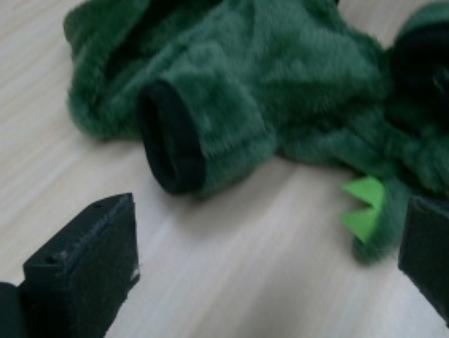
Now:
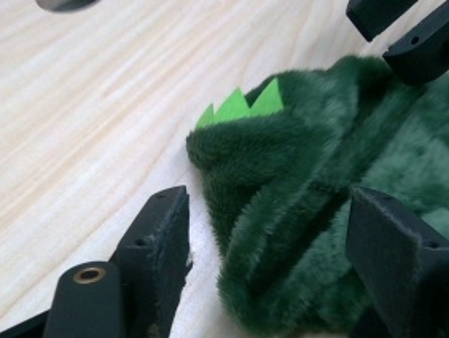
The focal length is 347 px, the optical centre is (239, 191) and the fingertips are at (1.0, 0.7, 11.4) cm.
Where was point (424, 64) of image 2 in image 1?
out of view
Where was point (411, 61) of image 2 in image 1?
out of view
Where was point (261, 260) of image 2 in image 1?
[97, 84]
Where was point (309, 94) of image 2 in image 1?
out of view
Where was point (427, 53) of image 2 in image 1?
out of view
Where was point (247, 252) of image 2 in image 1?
[86, 77]
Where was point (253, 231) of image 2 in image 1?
[90, 62]
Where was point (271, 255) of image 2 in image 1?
[107, 82]
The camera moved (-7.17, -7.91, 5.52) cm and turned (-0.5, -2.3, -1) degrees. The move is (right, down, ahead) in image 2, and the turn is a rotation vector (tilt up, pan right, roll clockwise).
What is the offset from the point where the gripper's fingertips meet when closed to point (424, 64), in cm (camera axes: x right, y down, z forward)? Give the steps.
Match in image 1: out of view, so can't triangulate
Depth by eye ≈ 13.1 cm
Right of the camera = (x - centre x) · depth / focal length = (424 - 239) · 13.1 / 347 = 7.0 cm
Down from the camera = (y - centre y) · depth / focal length = (64 - 191) · 13.1 / 347 = -4.8 cm
Offset = (right, down, depth) - fingertips = (7.0, -4.8, 13.1) - (1.0, 0.7, 11.4) = (6.0, -5.5, 1.7) cm
Would closing now pinch that exact spot? no
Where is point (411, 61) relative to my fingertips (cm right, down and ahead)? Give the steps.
Match in image 1: out of view, so can't triangulate
Depth by eye ≈ 13.2 cm
Right of the camera = (x - centre x) · depth / focal length = (411 - 239) · 13.2 / 347 = 6.5 cm
Down from the camera = (y - centre y) · depth / focal length = (61 - 191) · 13.2 / 347 = -4.9 cm
Offset = (right, down, depth) - fingertips = (6.5, -4.9, 13.2) - (1.0, 0.7, 11.4) = (5.5, -5.6, 1.8) cm
Would closing now pinch that exact spot? no
